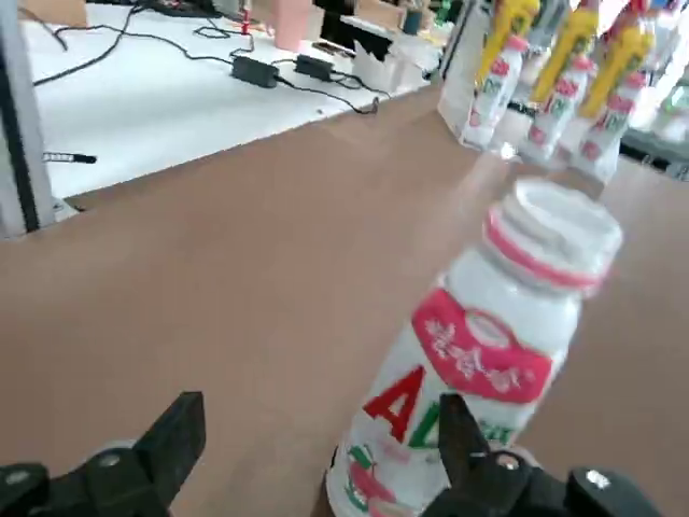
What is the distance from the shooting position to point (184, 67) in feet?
2.560

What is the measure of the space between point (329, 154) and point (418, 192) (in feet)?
0.466

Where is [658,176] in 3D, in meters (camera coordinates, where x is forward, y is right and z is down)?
(1.064, 0.802, -0.227)

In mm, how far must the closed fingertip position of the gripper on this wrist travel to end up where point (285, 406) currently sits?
128

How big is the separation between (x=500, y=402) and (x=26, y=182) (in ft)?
1.124

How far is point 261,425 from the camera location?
257mm

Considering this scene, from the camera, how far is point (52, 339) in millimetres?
265

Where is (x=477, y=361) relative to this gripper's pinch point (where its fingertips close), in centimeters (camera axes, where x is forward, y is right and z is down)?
(-1.2, 5.4, -1.7)

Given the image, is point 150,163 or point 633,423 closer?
point 633,423

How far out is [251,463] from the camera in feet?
0.782

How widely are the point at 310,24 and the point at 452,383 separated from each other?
1250 mm

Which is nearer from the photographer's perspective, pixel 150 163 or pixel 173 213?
pixel 173 213

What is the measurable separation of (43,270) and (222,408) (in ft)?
0.577

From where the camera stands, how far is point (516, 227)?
138 millimetres

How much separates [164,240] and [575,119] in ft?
2.874

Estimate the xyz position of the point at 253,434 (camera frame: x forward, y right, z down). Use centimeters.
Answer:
(25.2, -5.6, 10.3)

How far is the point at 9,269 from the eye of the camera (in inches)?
11.76

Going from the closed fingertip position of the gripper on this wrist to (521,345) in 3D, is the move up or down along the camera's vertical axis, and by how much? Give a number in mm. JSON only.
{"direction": "up", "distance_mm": 24}

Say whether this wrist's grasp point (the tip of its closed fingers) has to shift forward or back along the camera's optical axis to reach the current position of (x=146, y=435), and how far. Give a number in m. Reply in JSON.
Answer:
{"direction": "back", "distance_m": 0.046}

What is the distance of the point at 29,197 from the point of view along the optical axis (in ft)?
1.012

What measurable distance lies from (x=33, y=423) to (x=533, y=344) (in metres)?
0.254

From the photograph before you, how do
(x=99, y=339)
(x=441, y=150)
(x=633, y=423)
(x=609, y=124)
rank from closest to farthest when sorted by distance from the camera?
(x=99, y=339) → (x=633, y=423) → (x=441, y=150) → (x=609, y=124)

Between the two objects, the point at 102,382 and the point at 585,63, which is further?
the point at 585,63

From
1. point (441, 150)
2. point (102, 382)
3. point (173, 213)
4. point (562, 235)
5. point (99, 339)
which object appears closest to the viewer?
point (562, 235)

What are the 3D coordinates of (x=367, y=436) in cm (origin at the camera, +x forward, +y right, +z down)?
(18.6, 1.0, 7.7)

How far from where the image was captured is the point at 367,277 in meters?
0.406

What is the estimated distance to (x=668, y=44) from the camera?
2.594 ft
